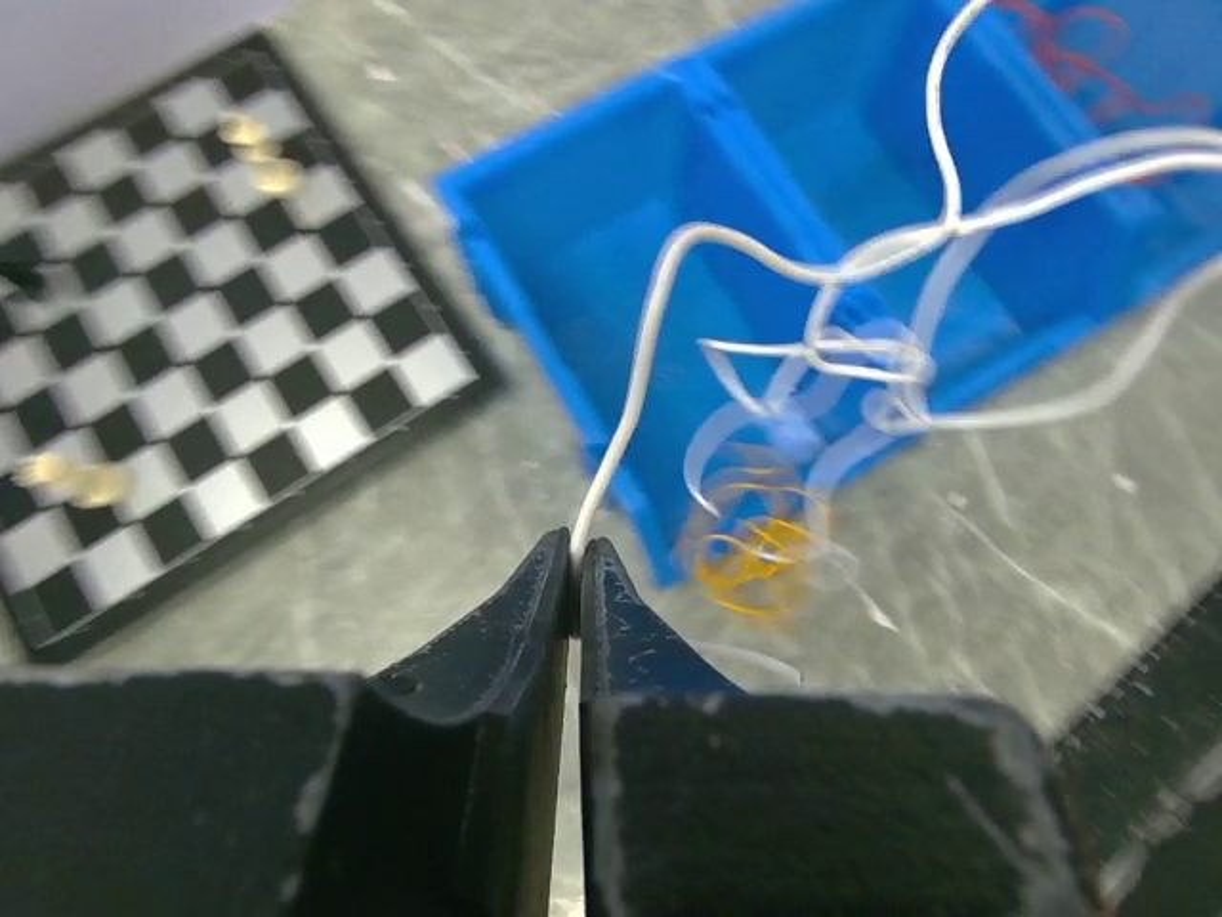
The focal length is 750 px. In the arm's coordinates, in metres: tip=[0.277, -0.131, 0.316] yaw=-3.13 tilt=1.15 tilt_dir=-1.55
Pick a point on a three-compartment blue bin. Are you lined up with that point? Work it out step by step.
Three-compartment blue bin: at (638, 163)
Spot straight below the gripper: (605, 627)
Gap right in the image ~ 0.016 m
Gap up in the image ~ 0.270 m
Image right, in the arm's axes = (cos(yaw), sin(yaw)) = (cos(-3.13), sin(-3.13)) = (-1.000, -0.012)
Image up, in the arm's axes = (-sin(yaw), cos(yaw)) = (0.012, -1.000)
Move = gap right * image right + gap up * image up = 0.016 * (-1.000, -0.012) + 0.270 * (0.012, -1.000) = (-0.013, -0.270) m
Goal = tip + move = (0.277, -0.131) + (-0.013, -0.270) = (0.264, -0.401) m
Length of the move = sqrt((-0.013)**2 + (-0.270)**2) = 0.270 m
Lined up (within 0.02 m)? 0.270 >= 0.02, so no
